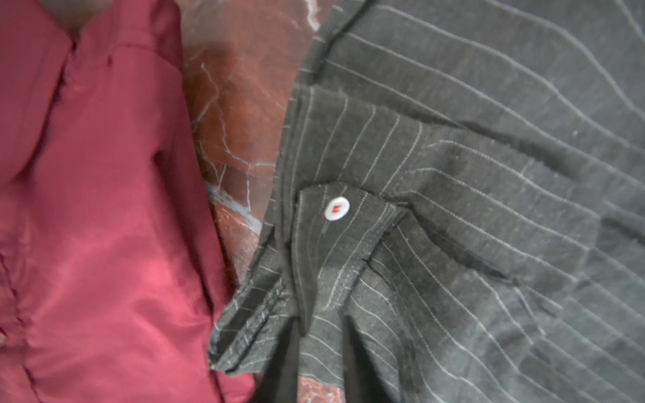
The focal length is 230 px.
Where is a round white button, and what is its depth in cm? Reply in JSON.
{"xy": [337, 209], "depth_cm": 11.3}
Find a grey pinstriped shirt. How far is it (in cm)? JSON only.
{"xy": [467, 111], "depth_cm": 10.2}
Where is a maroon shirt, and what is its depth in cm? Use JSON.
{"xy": [111, 254], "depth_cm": 10.5}
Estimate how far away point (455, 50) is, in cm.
9.6
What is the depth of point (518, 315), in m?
0.11
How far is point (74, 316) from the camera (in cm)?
12.3
